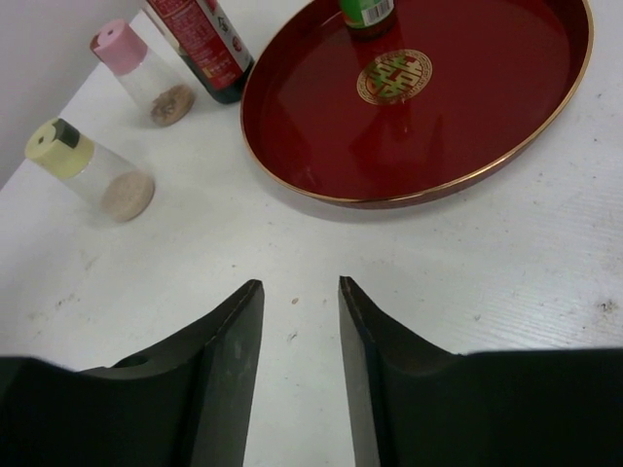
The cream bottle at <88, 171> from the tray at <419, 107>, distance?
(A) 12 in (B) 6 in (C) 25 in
A
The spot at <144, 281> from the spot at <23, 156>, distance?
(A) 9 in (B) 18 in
B
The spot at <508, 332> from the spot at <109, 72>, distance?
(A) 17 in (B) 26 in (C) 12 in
B
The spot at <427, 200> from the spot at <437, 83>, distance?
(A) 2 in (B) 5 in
B
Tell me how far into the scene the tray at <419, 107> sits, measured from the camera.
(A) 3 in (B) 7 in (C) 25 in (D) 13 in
D
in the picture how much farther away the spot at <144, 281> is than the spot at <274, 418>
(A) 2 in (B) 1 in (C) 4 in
C
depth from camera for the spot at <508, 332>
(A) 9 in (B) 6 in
A
